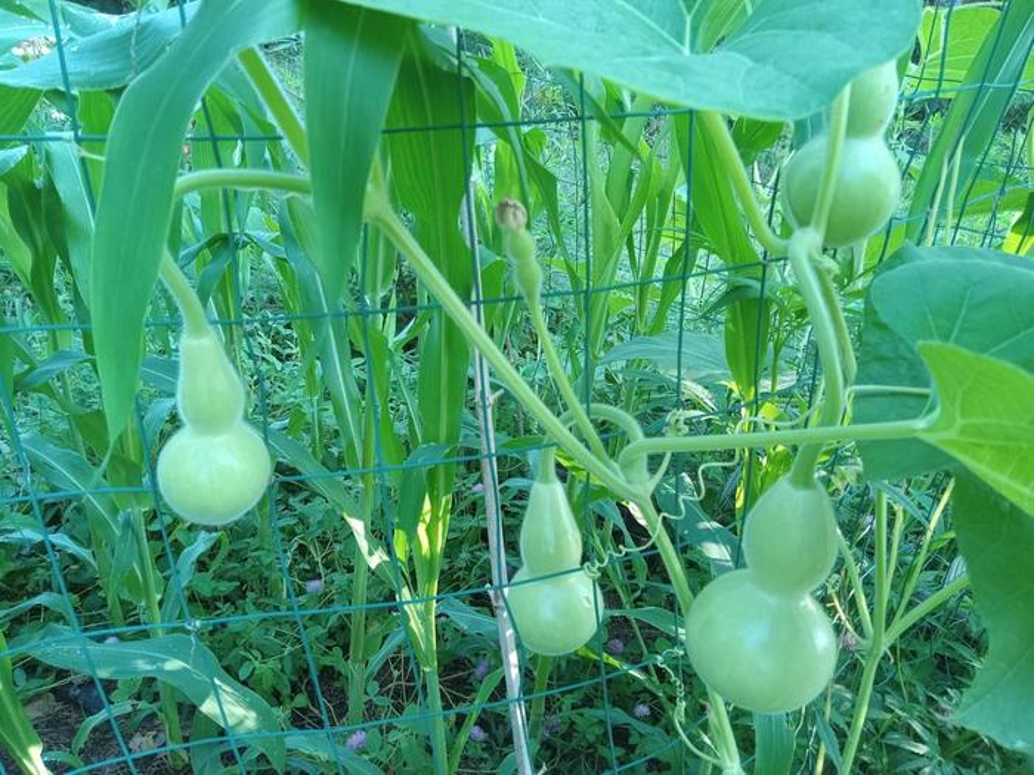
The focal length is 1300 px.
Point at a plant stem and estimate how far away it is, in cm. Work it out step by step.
Location: (488, 343)
Edge pixels: (367, 195), (621, 496)
Span in the image = sqrt((621 - 367)**2 + (496 - 195)**2) = 394 px
Real span ~ 22.0 cm
Depth = focal length * real span / span in the image = 1300 * 22.0 / 394 = 72.6 cm
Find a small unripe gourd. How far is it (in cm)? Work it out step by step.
Location: (211, 440)
Edge pixels: (204, 334), (216, 524)
Span in the image = sqrt((216 - 204)**2 + (524 - 334)**2) = 190 px
Real span ~ 10.3 cm
Depth = focal length * real span / span in the image = 1300 * 10.3 / 190 = 70.5 cm
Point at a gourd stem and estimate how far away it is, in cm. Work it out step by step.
Location: (780, 437)
Edge pixels: (624, 449), (925, 425)
Span in the image = sqrt((925 - 624)**2 + (449 - 425)**2) = 302 px
Real span ~ 15.1 cm
Depth = focal length * real span / span in the image = 1300 * 15.1 / 302 = 65.0 cm
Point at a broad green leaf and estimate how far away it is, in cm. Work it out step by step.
Location: (440, 236)
Edge pixels: (414, 33), (432, 569)
Span in the image = sqrt((432 - 414)**2 + (569 - 33)**2) = 536 px
Real span ~ 38.9 cm
Depth = focal length * real span / span in the image = 1300 * 38.9 / 536 = 94.3 cm
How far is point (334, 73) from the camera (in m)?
0.657
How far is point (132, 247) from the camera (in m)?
0.640
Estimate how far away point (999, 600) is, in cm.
75.3
